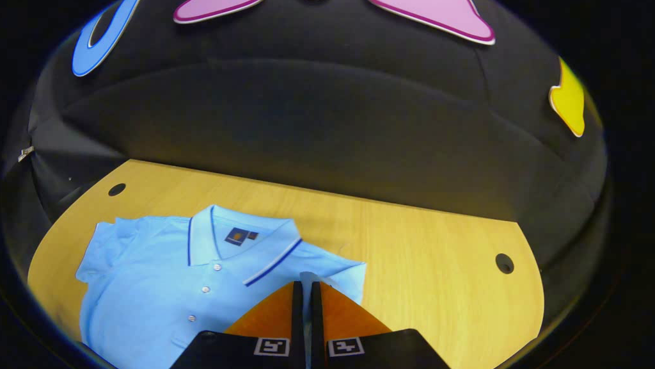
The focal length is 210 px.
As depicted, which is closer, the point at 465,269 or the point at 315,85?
the point at 315,85

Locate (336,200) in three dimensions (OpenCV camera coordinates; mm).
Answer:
(16, 32, 354)

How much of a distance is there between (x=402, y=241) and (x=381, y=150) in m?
0.157

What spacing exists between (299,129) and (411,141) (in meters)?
0.148

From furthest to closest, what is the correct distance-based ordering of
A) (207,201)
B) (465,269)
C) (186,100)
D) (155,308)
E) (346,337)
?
(207,201)
(465,269)
(186,100)
(155,308)
(346,337)

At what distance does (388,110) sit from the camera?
0.710 feet

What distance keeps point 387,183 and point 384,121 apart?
0.416 feet

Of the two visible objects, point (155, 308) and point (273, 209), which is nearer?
point (155, 308)

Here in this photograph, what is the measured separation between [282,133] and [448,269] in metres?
0.328

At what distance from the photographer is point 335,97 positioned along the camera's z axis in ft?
0.694

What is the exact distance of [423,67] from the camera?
164 millimetres

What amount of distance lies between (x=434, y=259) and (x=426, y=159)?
0.166 meters

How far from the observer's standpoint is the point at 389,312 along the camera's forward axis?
7.37 inches

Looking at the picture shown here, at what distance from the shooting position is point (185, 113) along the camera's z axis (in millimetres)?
237

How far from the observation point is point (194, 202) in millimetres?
308

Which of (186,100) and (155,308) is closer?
(155,308)

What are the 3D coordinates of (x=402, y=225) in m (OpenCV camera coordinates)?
(0.126, 0.076, 0.318)

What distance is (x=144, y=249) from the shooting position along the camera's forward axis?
199 mm

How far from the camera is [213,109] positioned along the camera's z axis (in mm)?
233

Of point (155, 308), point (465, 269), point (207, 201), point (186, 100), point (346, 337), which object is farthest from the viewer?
point (207, 201)

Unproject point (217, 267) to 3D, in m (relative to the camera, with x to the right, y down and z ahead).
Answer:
(-0.134, 0.117, 0.209)

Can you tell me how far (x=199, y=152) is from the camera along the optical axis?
0.319 meters

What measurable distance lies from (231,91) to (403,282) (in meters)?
0.351
